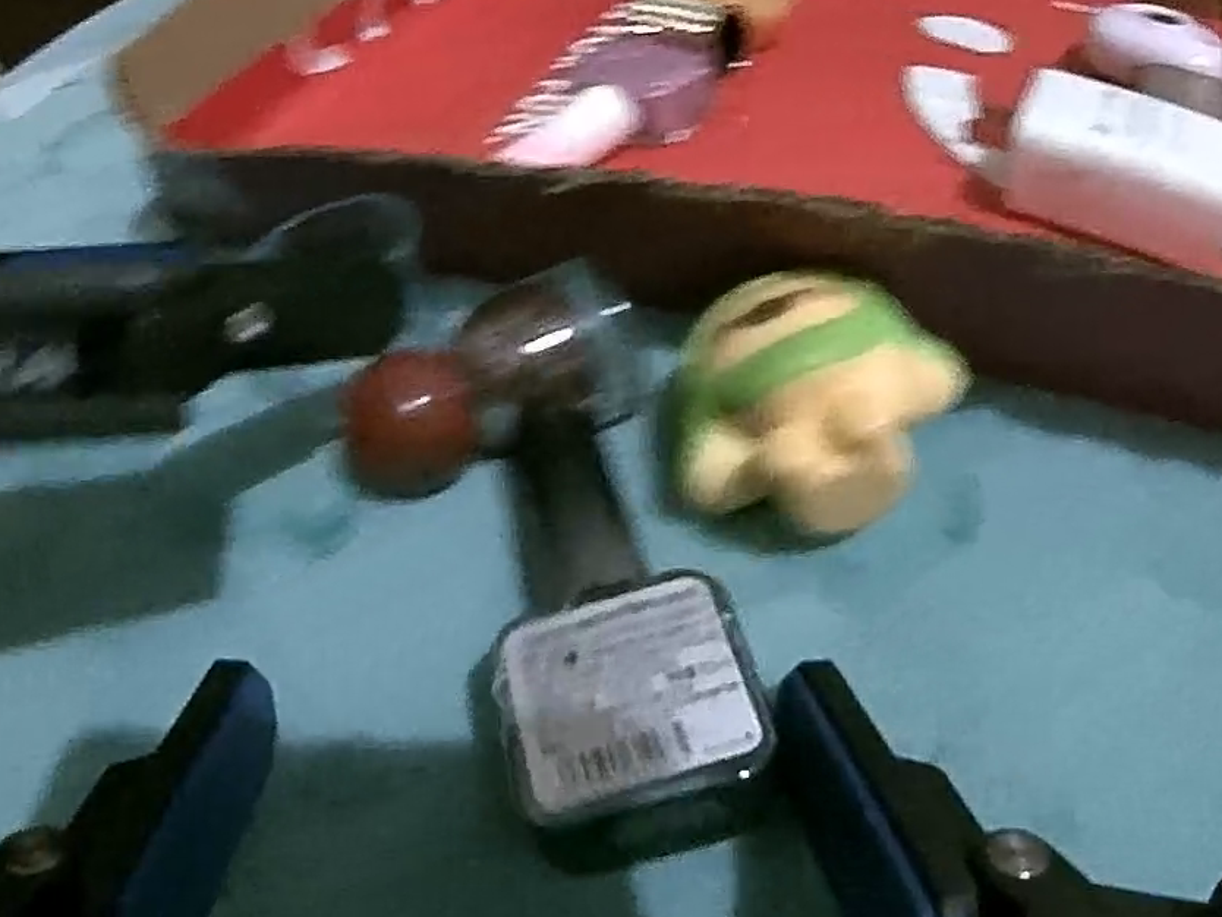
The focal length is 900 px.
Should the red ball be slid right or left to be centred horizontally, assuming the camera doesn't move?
Right

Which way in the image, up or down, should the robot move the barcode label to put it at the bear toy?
Up

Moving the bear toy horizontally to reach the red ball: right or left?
Left

